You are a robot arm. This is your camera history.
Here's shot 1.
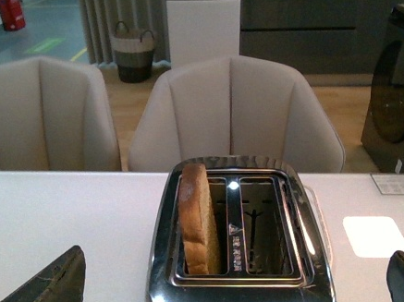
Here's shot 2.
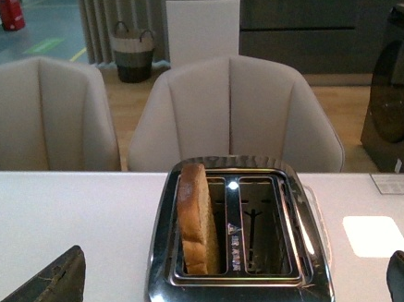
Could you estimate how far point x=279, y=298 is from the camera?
10.4 inches.
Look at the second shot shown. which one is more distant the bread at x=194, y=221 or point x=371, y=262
Point x=371, y=262.
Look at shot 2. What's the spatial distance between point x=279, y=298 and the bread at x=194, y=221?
3.4 inches.
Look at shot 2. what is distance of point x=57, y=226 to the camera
25.0 inches.
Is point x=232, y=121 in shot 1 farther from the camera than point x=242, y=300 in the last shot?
Yes.
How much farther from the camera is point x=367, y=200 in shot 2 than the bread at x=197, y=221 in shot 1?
15.3 inches.
